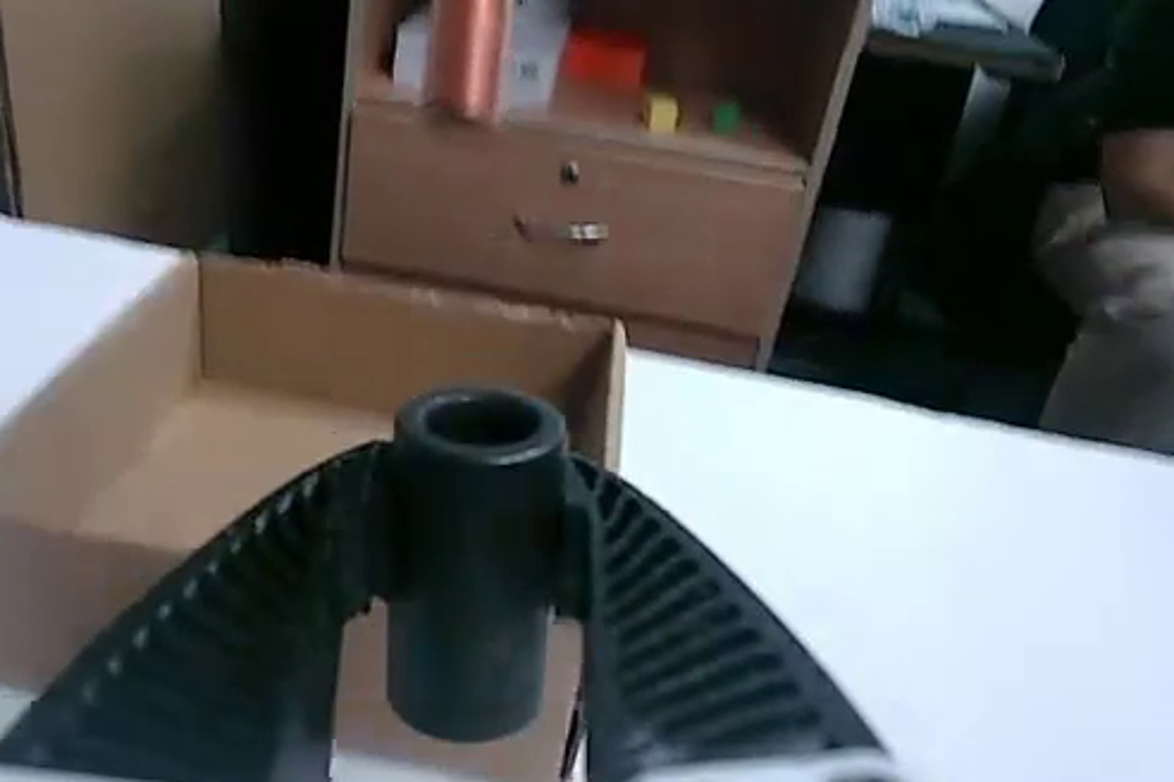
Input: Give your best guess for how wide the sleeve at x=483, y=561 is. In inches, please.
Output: roughly 0.8 in
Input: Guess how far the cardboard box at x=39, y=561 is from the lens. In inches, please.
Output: roughly 9.1 in
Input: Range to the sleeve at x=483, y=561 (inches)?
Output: roughly 4.8 in
